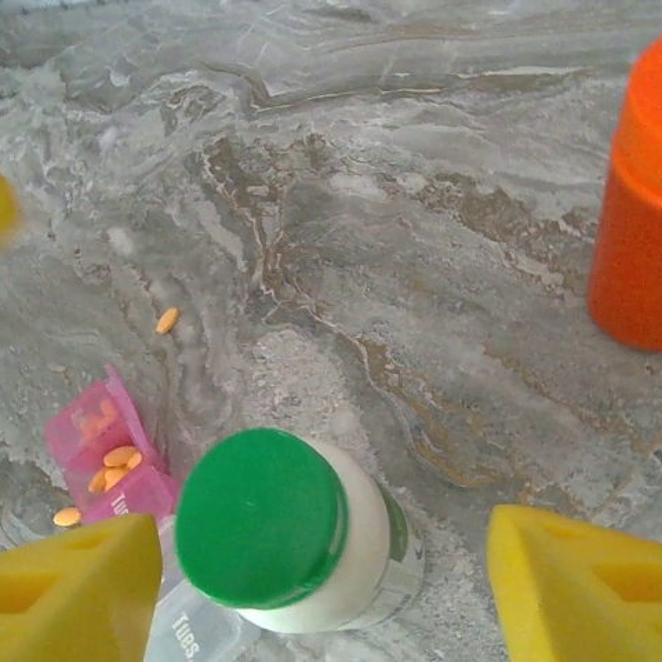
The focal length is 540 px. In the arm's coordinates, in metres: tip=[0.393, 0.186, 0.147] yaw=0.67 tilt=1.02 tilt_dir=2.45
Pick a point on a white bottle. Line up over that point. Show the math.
White bottle: at (290, 537)
Where the gripper would land: (396, 577)
Offset right in the picture ≈ -0.015 m
Offset up in the picture ≈ 0.004 m
Picture right, in the arm's axes = (cos(yaw), sin(yaw)) = (cos(0.67), sin(0.67)) = (0.784, 0.621)
Picture up, in the arm's axes = (-sin(yaw), cos(yaw)) = (-0.621, 0.784)
Move = offset right × picture right + offset up × picture up = -0.015 × (0.784, 0.621) + 0.004 × (-0.621, 0.784) = (-0.014, -0.006) m
Goal = tip + move = (0.393, 0.186) + (-0.014, -0.006) = (0.379, 0.180) m
Distance to move = √((-0.014)² + (-0.006)²) = 0.015 m
Lined up already (within 0.02 m)? 0.015 < 0.02, so yes
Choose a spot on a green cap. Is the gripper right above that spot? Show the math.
Green cap: at (262, 520)
Where the gripper would land: (396, 577)
Offset right in the picture ≈ -0.021 m
Offset up in the picture ≈ 0.008 m
Picture right, in the arm's axes = (cos(yaw), sin(yaw)) = (cos(0.67), sin(0.67)) = (0.784, 0.621)
Picture up, in the arm's axes = (-sin(yaw), cos(yaw)) = (-0.621, 0.784)
Move = offset right × picture right + offset up × picture up = -0.021 × (0.784, 0.621) + 0.008 × (-0.621, 0.784) = (-0.021, -0.007) m
Goal = tip + move = (0.393, 0.186) + (-0.021, -0.007) = (0.372, 0.179) m
Distance to move = √((-0.021)² + (-0.007)²) = 0.022 m
Lined up (within 0.02 m)? 0.022 ≥ 0.02, so no
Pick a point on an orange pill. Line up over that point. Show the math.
Orange pill: at (117, 458)
Where the gripper would land: (396, 577)
Offset right in the picture ≈ -0.142 m
Offset up in the picture ≈ 0.065 m
Picture right, in the arm's axes = (cos(yaw), sin(yaw)) = (cos(0.67), sin(0.67)) = (0.784, 0.621)
Picture up, in the arm's axes = (-sin(yaw), cos(yaw)) = (-0.621, 0.784)
Move = offset right × picture right + offset up × picture up = -0.142 × (0.784, 0.621) + 0.065 × (-0.621, 0.784) = (-0.152, -0.037) m
Goal = tip + move = (0.393, 0.186) + (-0.152, -0.037) = (0.241, 0.149) m
Distance to move = √((-0.152)² + (-0.037)²) = 0.156 m
Lined up already (within 0.02 m)? 0.156 ≥ 0.02, so no
